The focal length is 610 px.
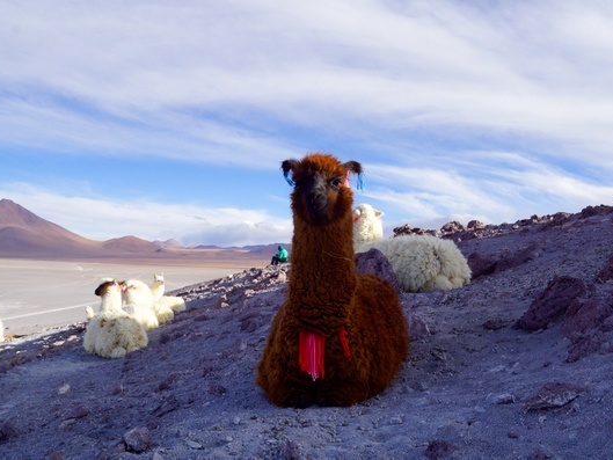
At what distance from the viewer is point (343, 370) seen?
502 centimetres

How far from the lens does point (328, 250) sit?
523 cm

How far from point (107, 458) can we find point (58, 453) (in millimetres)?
818

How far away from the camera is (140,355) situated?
9.55 metres

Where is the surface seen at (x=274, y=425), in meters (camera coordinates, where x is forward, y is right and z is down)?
(4.37, -0.23, 1.41)

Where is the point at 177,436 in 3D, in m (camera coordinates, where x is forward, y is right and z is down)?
(4.24, -0.89, 1.43)

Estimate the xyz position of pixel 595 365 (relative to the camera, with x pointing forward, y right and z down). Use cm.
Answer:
(450, 221, 104)

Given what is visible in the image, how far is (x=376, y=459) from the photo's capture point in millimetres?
3639

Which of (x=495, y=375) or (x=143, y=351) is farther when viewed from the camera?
(x=143, y=351)

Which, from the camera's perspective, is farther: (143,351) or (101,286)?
(101,286)

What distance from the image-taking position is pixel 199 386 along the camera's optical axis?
6296mm

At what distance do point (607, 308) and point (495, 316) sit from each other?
1.84 meters

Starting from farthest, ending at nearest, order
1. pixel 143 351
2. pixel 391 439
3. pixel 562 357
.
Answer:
pixel 143 351
pixel 562 357
pixel 391 439

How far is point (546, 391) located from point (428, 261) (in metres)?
6.31

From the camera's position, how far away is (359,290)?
19.2ft

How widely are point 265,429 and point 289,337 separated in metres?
1.04

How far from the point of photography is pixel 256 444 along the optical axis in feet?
12.9

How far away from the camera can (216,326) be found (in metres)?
9.80

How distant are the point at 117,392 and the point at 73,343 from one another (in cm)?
492

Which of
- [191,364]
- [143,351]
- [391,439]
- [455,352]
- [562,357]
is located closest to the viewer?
[391,439]

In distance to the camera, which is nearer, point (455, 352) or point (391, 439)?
point (391, 439)

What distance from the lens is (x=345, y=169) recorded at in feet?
17.8

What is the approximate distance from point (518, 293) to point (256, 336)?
3690mm
